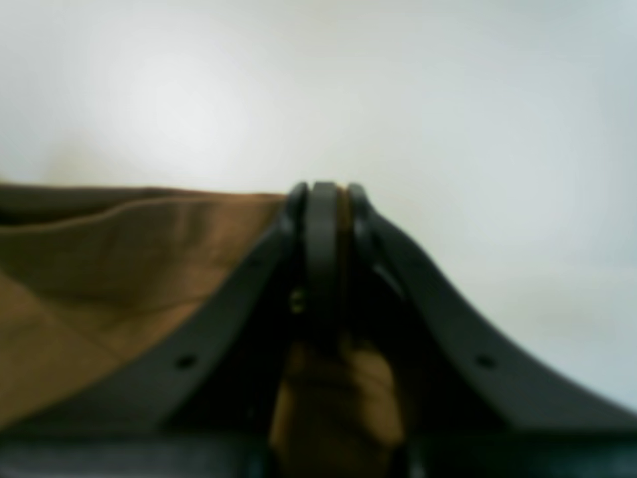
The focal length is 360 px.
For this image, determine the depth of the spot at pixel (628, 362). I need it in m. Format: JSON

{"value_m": 0.114}

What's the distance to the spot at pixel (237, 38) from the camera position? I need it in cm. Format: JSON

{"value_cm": 13.2}

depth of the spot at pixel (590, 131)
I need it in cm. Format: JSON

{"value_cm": 12.4}

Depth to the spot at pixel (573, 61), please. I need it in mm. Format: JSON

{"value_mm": 128}

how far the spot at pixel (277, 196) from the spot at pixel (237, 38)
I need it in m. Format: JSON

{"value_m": 0.060}

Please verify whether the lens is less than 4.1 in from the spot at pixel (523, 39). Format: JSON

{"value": false}

